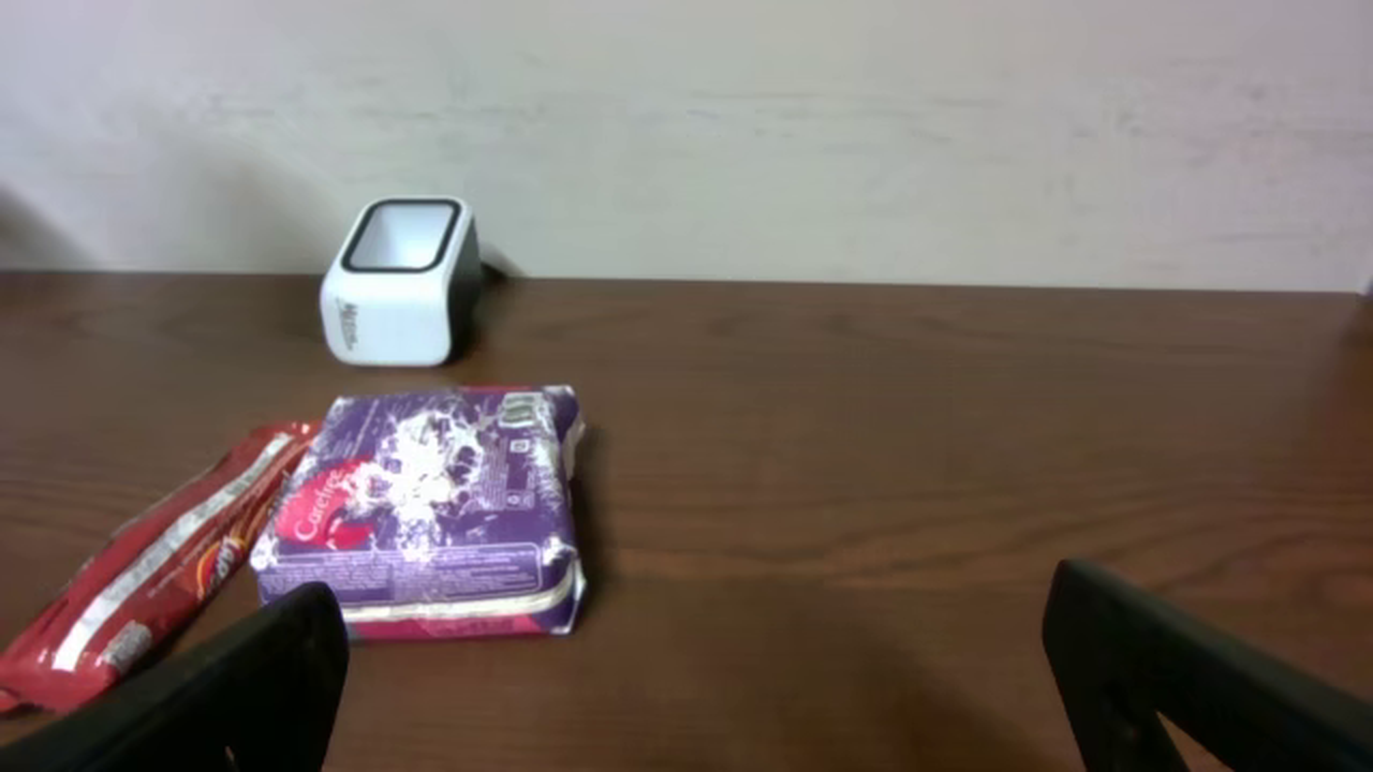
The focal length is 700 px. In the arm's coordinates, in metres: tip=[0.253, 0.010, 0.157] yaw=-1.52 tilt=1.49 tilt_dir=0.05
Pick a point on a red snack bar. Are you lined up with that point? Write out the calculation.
Red snack bar: pixel (136, 592)
Spot straight below the gripper: below the picture
Error right in the picture ≈ -0.224 m
Error up in the picture ≈ 0.136 m
Picture right, in the arm's axes = (cos(yaw), sin(yaw)) = (cos(-1.52), sin(-1.52)) = (0.051, -0.999)
Picture up, in the arm's axes = (-sin(yaw), cos(yaw)) = (0.999, 0.051)
Move = error right × picture right + error up × picture up = -0.224 × (0.051, -0.999) + 0.136 × (0.999, 0.051) = (0.124, 0.231) m
Target = tip + move = (0.253, 0.010) + (0.124, 0.231) = (0.377, 0.241) m
Length of the move = √(0.124² + 0.231²) = 0.262 m
Lined up (within 0.02 m)? 0.262 ≥ 0.02, so no
